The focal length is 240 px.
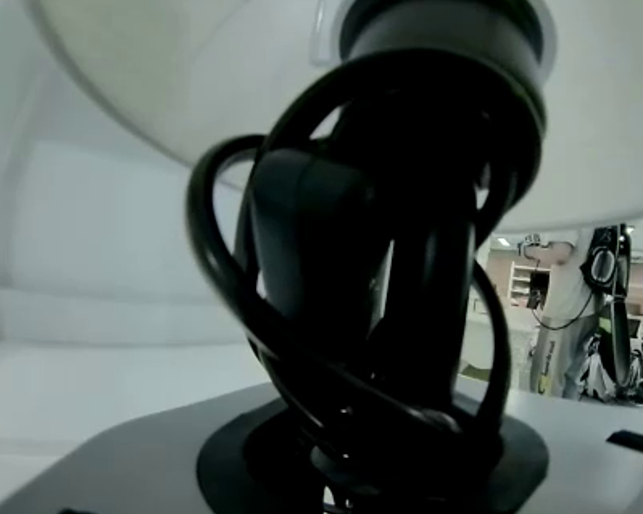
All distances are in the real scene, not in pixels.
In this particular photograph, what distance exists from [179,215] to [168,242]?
0.05 metres

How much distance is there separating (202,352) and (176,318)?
0.218ft

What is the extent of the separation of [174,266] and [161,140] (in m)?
0.20

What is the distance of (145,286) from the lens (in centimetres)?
35.7

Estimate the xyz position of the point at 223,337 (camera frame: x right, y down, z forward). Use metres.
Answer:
(-0.174, 0.138, 0.410)

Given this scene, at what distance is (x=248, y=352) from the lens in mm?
398

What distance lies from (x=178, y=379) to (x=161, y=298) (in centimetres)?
14.1

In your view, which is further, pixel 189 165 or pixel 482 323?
pixel 482 323

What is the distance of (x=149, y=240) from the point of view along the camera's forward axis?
35.6cm

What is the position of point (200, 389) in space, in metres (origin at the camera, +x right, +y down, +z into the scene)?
(-0.153, 0.158, 0.270)

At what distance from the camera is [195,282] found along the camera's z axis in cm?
40.8

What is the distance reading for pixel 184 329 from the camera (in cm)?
37.2

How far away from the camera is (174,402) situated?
9.19 inches

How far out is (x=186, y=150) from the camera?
1.227 ft

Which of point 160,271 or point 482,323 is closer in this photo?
point 160,271

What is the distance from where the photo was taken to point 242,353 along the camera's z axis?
38.7 centimetres
